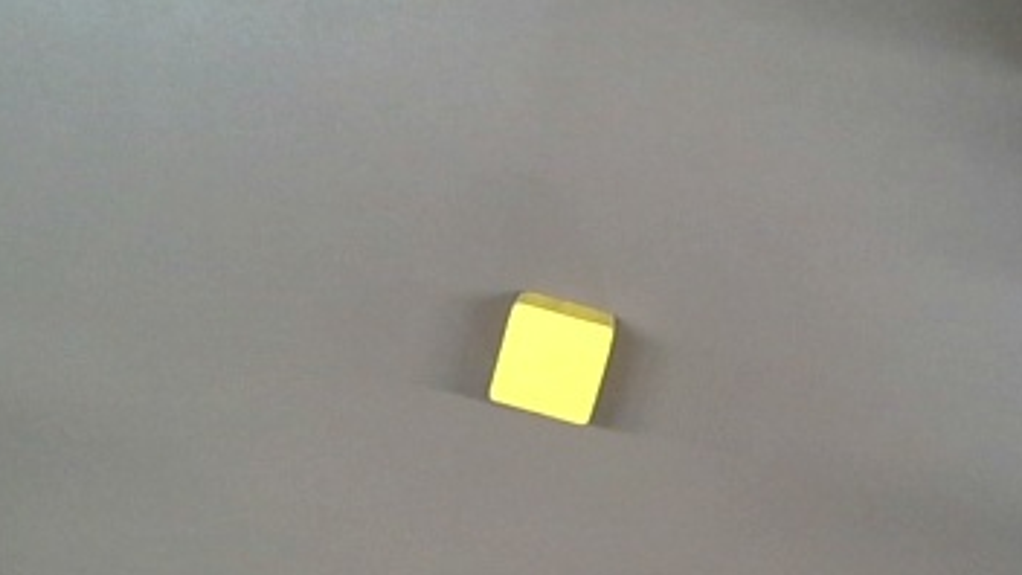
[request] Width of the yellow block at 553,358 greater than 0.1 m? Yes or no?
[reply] no
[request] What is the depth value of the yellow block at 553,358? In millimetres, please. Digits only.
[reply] 534
